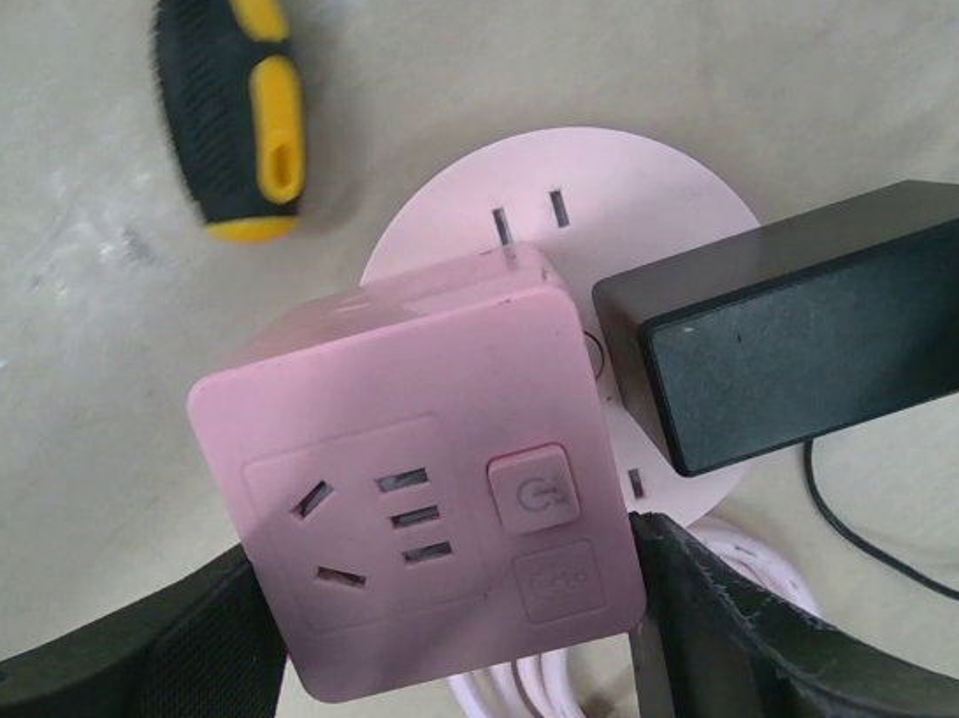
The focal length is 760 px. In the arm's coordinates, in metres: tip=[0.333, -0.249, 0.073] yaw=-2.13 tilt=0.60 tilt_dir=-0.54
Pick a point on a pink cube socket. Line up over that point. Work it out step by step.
Pink cube socket: at (417, 466)
Going straight down, the gripper lands at: (473, 525)
Gap right in the picture: about -0.005 m
Gap up in the picture: about 0.024 m
Picture right, in the arm's axes = (cos(yaw), sin(yaw)) = (cos(-2.13), sin(-2.13)) = (-0.531, -0.848)
Picture up, in the arm's axes = (-sin(yaw), cos(yaw)) = (0.848, -0.531)
Move = gap right * picture right + gap up * picture up = -0.005 * (-0.531, -0.848) + 0.024 * (0.848, -0.531) = (0.023, -0.009) m
Target = tip + move = (0.333, -0.249) + (0.023, -0.009) = (0.356, -0.258) m
Length of the move = sqrt(0.023^2 + (-0.009)^2) = 0.025 m
Already lined up (within 0.02 m)? 0.025 >= 0.02, so no
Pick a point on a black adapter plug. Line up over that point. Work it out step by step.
Black adapter plug: at (838, 325)
Going straight down, the gripper lands at: (473, 525)
Gap right in the picture: about 0.063 m
Gap up in the picture: about 0.041 m
Picture right, in the arm's axes = (cos(yaw), sin(yaw)) = (cos(-2.13), sin(-2.13)) = (-0.531, -0.848)
Picture up, in the arm's axes = (-sin(yaw), cos(yaw)) = (0.848, -0.531)
Move = gap right * picture right + gap up * picture up = 0.063 * (-0.531, -0.848) + 0.041 * (0.848, -0.531) = (0.001, -0.075) m
Target = tip + move = (0.333, -0.249) + (0.001, -0.075) = (0.334, -0.324) m
Length of the move = sqrt(0.001^2 + (-0.075)^2) = 0.075 m
Already lined up (within 0.02 m)? 0.075 >= 0.02, so no
